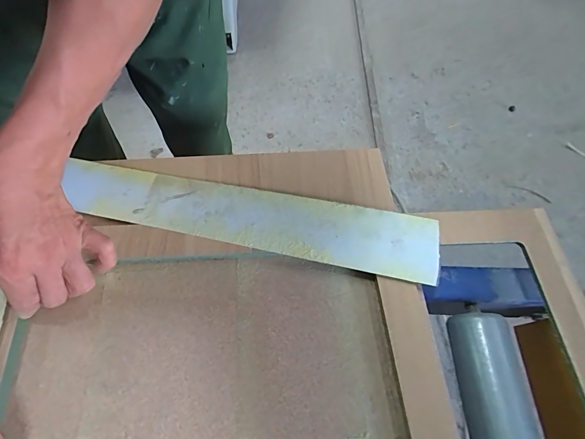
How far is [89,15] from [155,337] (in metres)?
0.28

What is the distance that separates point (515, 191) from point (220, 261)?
3.730 feet

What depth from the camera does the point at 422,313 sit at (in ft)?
1.15

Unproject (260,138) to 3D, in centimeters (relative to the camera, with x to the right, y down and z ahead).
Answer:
(-11.8, -29.2, 121.2)

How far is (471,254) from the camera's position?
39.9cm

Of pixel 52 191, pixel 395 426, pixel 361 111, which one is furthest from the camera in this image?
pixel 361 111

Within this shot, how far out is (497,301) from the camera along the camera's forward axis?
0.40 m

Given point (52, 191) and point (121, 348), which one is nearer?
point (52, 191)

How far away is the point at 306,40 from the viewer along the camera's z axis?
1.52 meters

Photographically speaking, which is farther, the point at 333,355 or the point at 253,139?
the point at 253,139

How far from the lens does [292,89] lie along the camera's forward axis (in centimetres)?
136.4

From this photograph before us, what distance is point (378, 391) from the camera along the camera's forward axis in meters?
0.32

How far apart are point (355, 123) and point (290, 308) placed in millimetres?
1072

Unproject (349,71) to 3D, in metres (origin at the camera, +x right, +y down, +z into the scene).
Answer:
(0.228, -0.606, 1.425)

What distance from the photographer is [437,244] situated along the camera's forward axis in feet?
1.23

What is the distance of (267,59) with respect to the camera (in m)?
1.44

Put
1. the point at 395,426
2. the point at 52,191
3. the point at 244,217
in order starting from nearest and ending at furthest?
the point at 52,191 → the point at 395,426 → the point at 244,217

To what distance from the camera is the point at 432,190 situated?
112.3 cm

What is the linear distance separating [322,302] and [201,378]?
0.457 ft

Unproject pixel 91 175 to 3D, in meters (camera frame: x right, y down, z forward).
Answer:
(-0.238, -0.052, 0.376)

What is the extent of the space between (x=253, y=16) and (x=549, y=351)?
169.4 centimetres

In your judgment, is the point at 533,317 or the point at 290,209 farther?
the point at 533,317

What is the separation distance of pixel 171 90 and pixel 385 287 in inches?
15.67
